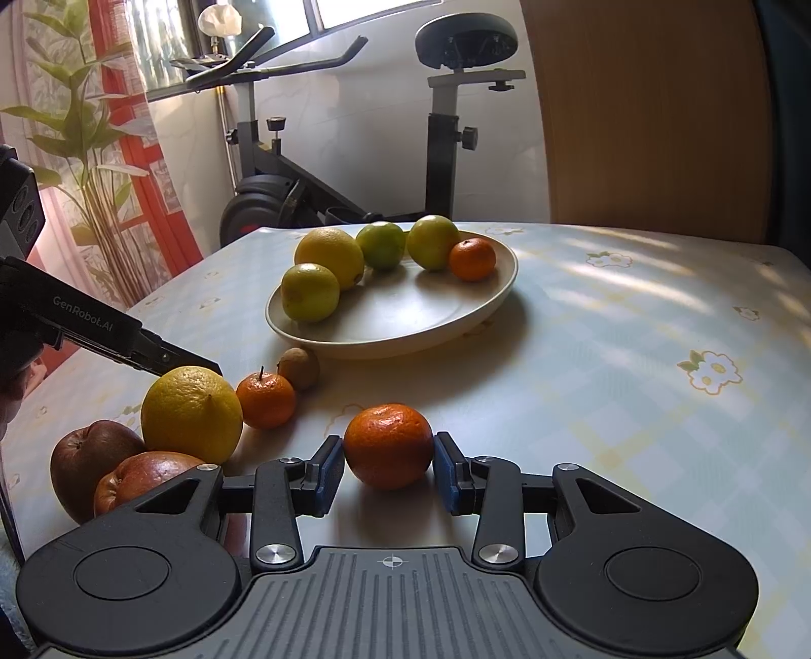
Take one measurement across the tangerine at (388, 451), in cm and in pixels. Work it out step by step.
Physical span ≈ 3.2 cm
Edges: (388, 404), (388, 490)
Span in the image = 490 − 404 = 86 px
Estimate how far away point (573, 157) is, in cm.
37.0
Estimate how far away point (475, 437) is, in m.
0.176
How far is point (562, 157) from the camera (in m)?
0.378
